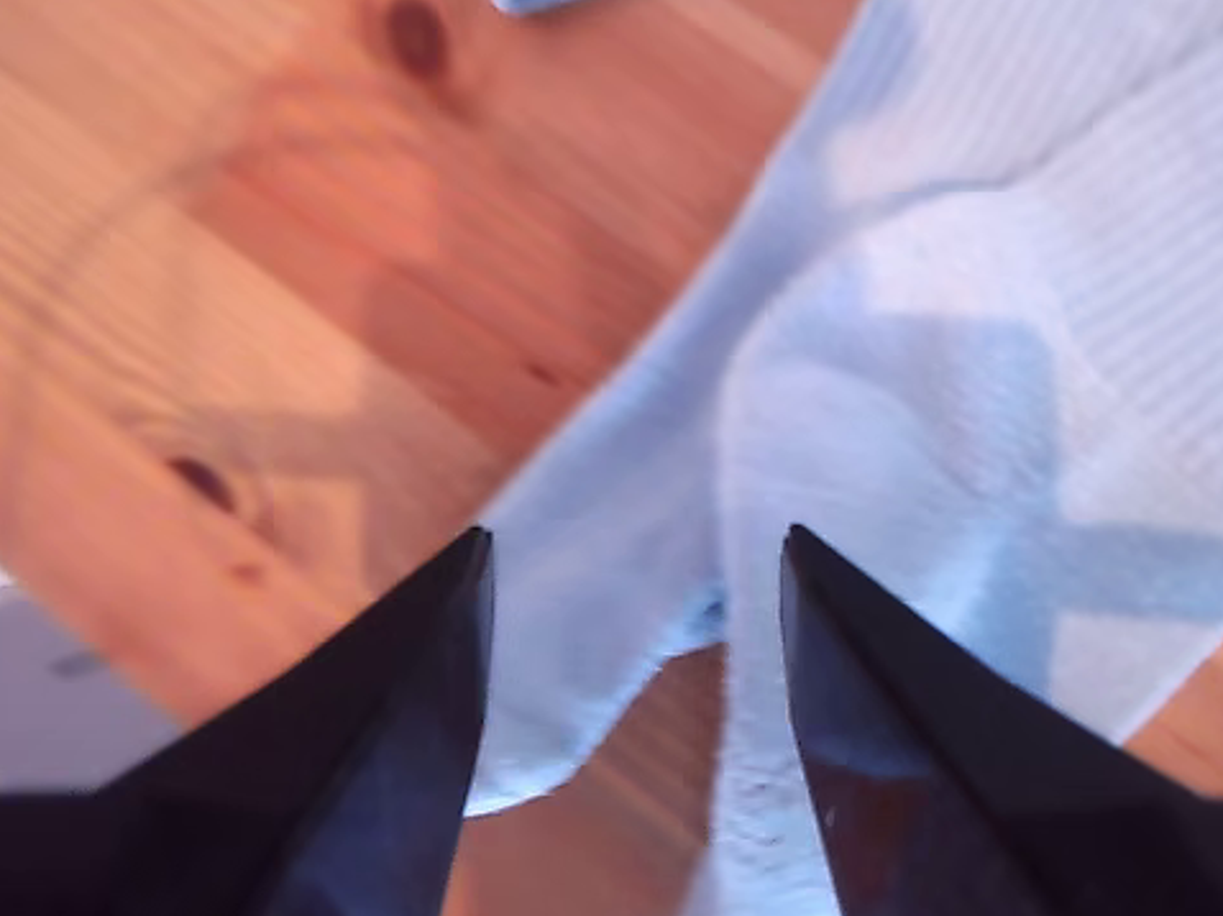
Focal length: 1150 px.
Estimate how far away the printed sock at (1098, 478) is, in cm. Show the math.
Physical size ≈ 8.0 cm
Endpoints: (921, 206), (1210, 651)
Apparent size = sqrt((1210 - 921)^2 + (651 - 206)^2) = 531 px
Distance = focal length * physical size / apparent size = 1150 * 8.0 / 531 = 17.3 cm
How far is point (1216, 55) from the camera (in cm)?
17.6
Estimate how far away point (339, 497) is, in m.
0.225
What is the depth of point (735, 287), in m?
0.192
